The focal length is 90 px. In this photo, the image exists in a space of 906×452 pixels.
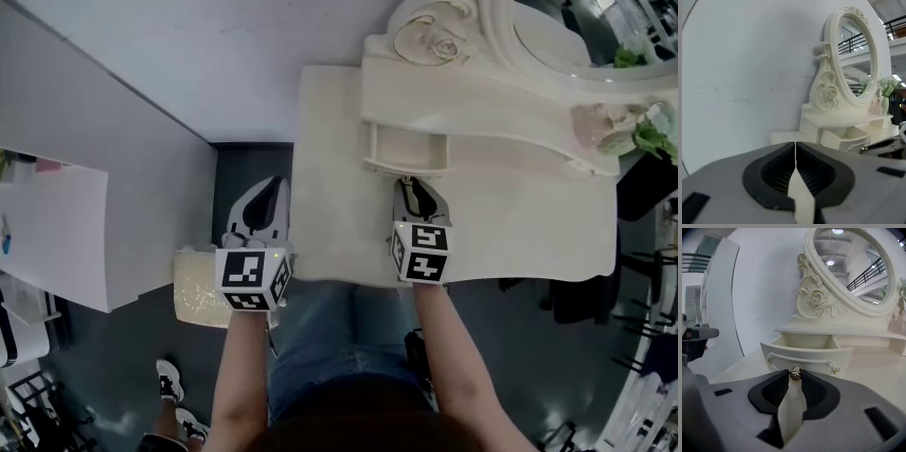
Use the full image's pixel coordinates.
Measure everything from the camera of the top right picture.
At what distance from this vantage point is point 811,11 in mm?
308

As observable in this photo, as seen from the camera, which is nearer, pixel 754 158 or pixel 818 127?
pixel 754 158

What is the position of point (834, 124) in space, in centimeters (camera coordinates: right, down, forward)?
(12.3, 4.2, 27.0)

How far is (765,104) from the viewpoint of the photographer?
14.30 inches

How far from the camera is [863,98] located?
50.1 cm

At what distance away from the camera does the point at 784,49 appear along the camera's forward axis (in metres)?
0.33

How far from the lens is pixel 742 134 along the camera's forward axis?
1.170 feet

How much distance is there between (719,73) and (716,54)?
0.08 m

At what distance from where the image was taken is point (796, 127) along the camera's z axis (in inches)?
17.04

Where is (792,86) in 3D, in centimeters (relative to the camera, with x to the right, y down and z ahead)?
(-0.7, -11.2, 38.4)

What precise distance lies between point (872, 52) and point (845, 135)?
0.71m

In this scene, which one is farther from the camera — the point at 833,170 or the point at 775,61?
the point at 775,61

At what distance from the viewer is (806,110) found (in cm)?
37.8

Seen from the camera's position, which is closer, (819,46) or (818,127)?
(818,127)

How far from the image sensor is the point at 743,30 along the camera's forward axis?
9.93 inches

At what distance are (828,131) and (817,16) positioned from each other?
58.2 centimetres

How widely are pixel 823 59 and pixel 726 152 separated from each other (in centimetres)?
59.5
